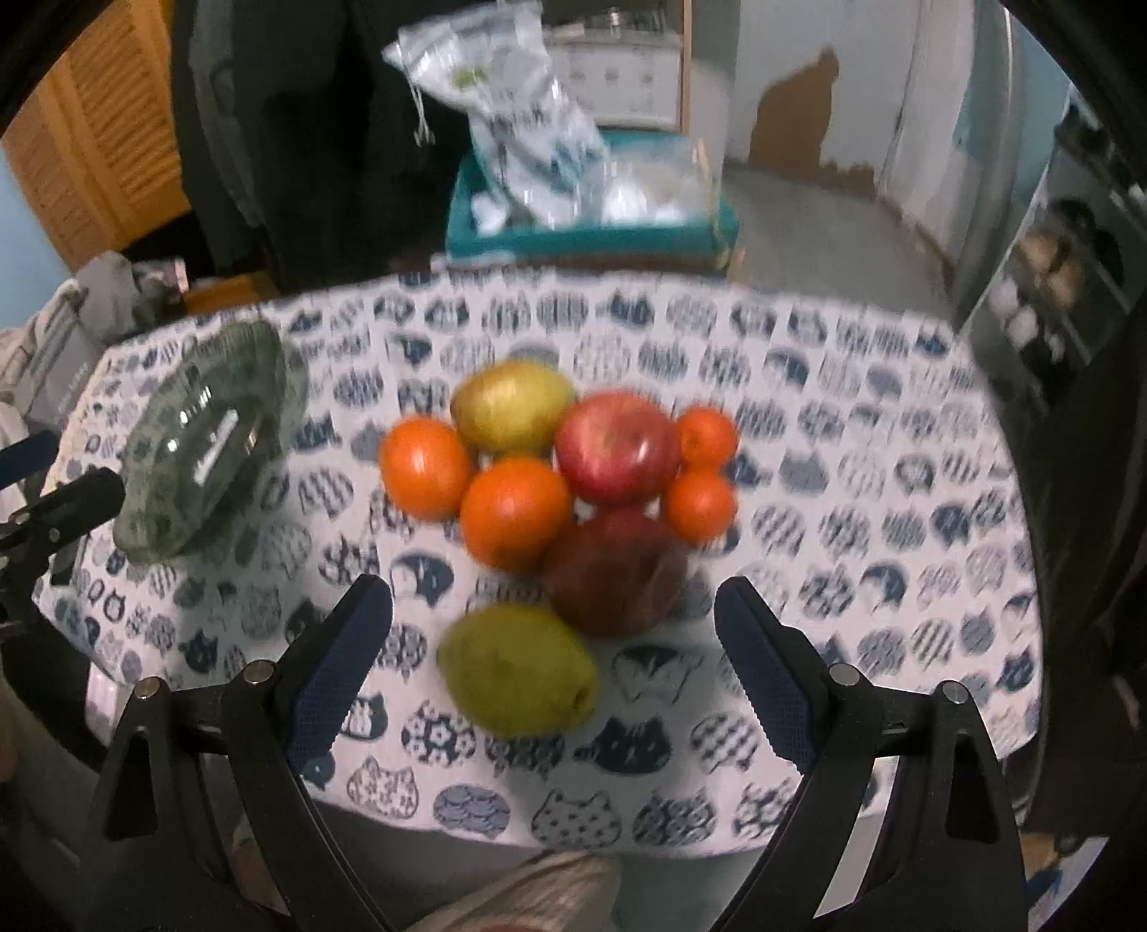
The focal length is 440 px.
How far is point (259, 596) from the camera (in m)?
0.23
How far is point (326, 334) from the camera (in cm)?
35.2
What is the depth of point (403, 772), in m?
0.18
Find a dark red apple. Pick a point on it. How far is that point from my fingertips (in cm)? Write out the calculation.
Where the fingertips would meet: at (558, 585), depth ≈ 12.9 cm
Dark red apple: at (615, 571), depth ≈ 19.6 cm
Forward = object depth - fingertip depth = 19.6 - 12.9 = 6.7 cm
Right of the fingertips ≈ 2.6 cm
Down from the fingertips ≈ 1.2 cm
Distance = sqrt(forward^2 + right^2 + down^2) = sqrt(6.7^2 + 2.6^2 + 1.2^2) = 7.3 cm
